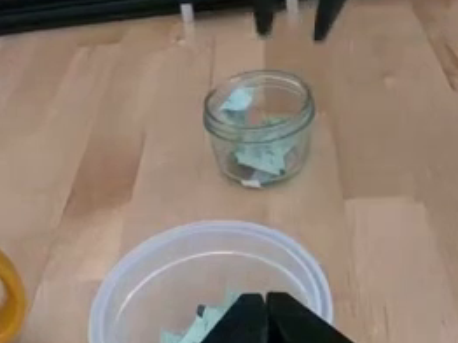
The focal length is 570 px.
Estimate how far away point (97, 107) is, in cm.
48.6
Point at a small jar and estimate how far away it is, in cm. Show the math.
Position in the image: (261, 104)
Opposite edges: (245, 72), (280, 178)
Apparent span = sqrt((280 - 245)**2 + (178 - 72)**2) = 112 px
Physical span ~ 7.7 cm
Distance = focal length * physical span / apparent span = 570 * 7.7 / 112 = 39.2 cm
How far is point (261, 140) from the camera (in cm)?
35.6
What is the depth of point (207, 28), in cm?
56.3
